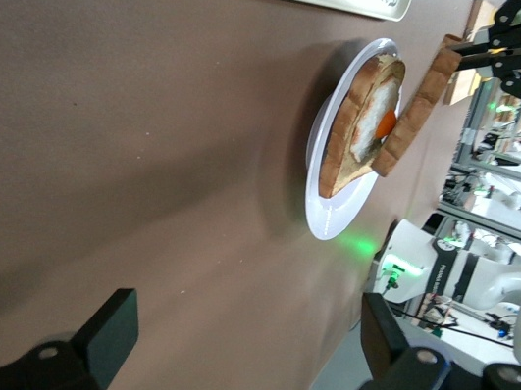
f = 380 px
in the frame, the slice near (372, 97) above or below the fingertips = above
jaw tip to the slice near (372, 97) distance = 24.9 centimeters
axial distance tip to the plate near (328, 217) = 24.4 centimeters
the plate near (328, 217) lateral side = right
